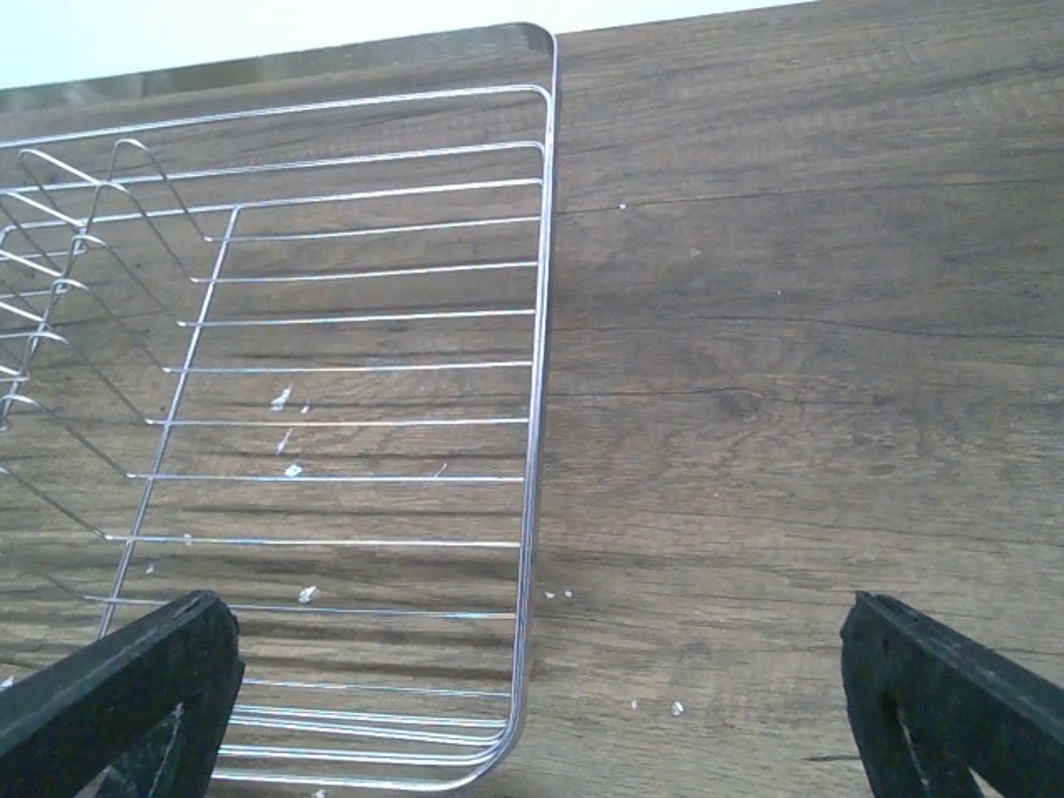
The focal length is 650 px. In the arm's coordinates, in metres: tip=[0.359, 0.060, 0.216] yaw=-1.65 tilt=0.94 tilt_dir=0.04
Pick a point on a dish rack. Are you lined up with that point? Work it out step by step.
Dish rack: pixel (275, 308)
Going straight down, the gripper lands at: (612, 707)
Offset right in the picture: about -0.192 m
Offset up in the picture: about 0.218 m
Picture right, in the arm's axes = (cos(yaw), sin(yaw)) = (cos(-1.65), sin(-1.65)) = (-0.079, -0.997)
Picture up, in the arm's axes = (-sin(yaw), cos(yaw)) = (0.997, -0.079)
Move = offset right * picture right + offset up * picture up = -0.192 * (-0.079, -0.997) + 0.218 * (0.997, -0.079) = (0.233, 0.174) m
Goal = tip + move = (0.359, 0.060) + (0.233, 0.174) = (0.592, 0.234) m
Distance to move = sqrt(0.233^2 + 0.174^2) = 0.291 m
Lined up (within 0.02 m)? 0.291 >= 0.02, so no
